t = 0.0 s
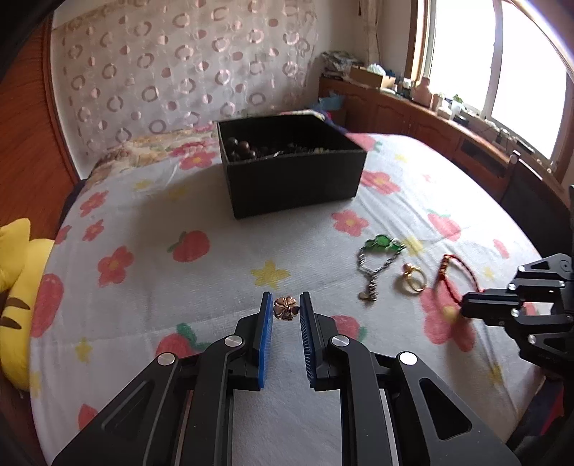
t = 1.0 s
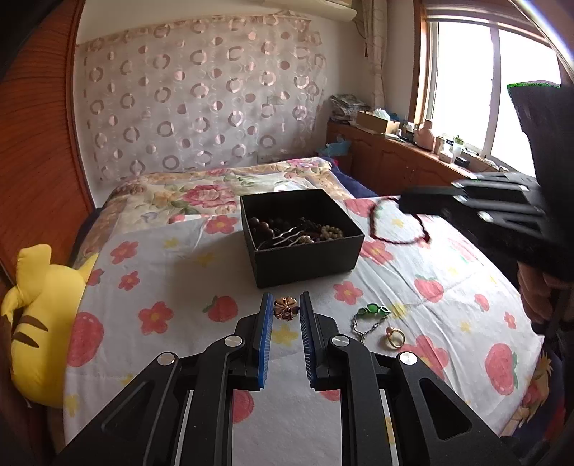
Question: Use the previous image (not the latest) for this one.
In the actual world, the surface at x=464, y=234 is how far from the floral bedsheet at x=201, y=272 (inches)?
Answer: 11.0 inches.

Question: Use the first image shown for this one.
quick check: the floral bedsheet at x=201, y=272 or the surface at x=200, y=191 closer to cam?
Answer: The floral bedsheet at x=201, y=272.

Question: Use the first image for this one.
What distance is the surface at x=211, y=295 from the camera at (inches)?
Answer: 5.7 inches.

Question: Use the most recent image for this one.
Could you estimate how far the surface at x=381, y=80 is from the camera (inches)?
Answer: 61.6 inches.

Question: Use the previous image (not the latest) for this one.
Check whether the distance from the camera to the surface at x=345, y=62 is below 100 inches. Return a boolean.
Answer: True

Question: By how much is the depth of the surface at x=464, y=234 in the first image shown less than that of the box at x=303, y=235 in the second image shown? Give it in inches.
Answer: 4.1 inches.

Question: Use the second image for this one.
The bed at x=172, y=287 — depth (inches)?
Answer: 9.5 inches.

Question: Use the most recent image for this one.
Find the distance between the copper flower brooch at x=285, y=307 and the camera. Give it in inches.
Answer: 5.2 inches.

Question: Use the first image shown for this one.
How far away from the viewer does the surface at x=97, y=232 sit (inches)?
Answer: 7.2 inches.

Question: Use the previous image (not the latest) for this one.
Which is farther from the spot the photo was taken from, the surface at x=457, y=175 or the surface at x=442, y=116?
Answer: The surface at x=442, y=116.

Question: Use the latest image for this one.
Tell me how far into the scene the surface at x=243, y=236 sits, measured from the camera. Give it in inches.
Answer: 12.9 inches.

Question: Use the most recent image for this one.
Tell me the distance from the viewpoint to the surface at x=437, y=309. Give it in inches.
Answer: 8.9 inches.

